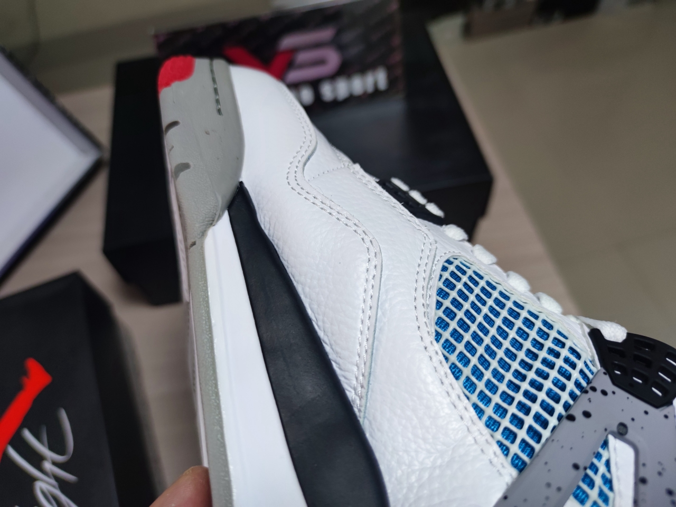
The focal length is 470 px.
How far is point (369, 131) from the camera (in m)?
0.463
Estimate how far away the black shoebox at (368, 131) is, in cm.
52.1
